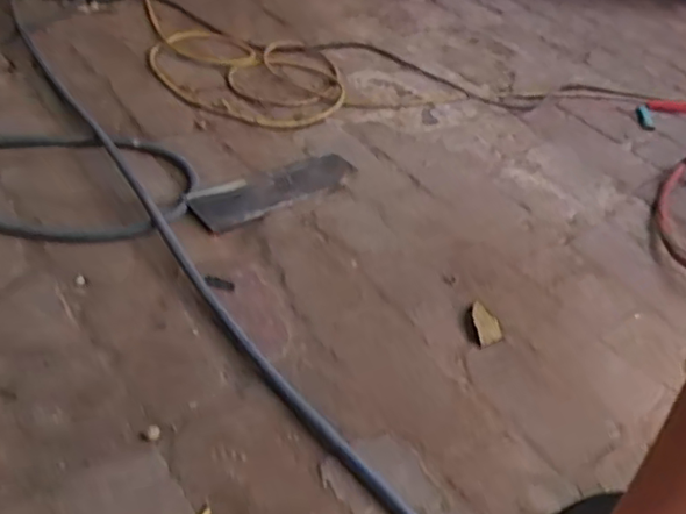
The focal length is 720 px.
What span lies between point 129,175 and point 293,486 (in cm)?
49.6

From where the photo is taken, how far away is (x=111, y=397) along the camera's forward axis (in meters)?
0.766

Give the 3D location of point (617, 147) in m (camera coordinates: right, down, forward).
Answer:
(0.521, -0.208, 1.366)

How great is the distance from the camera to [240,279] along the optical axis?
0.913m

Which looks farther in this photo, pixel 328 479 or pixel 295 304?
pixel 295 304

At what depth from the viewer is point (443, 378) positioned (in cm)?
87.1

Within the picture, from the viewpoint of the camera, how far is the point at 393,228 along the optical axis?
3.539 feet

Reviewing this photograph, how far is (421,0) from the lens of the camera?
1.612 metres

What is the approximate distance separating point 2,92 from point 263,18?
0.507m

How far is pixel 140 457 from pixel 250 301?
0.243 meters

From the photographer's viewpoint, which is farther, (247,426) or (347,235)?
(347,235)

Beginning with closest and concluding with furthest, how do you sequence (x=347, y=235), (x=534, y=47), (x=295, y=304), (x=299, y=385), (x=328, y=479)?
(x=328, y=479)
(x=299, y=385)
(x=295, y=304)
(x=347, y=235)
(x=534, y=47)

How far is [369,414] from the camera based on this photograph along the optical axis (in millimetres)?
810

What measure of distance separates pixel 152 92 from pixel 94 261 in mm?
363

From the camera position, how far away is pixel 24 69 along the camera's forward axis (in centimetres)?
108.3

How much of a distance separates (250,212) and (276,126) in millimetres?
219

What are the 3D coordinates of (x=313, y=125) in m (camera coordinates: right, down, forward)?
(-0.049, -0.217, 1.186)

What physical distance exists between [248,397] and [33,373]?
22.6cm

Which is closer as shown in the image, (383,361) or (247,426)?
(247,426)

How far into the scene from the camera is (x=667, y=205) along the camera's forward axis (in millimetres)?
1239

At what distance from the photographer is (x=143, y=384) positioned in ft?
2.565

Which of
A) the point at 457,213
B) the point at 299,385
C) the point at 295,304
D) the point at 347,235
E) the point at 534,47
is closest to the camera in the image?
the point at 299,385

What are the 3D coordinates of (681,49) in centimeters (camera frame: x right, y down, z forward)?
(88.3, -54.1, 187.9)
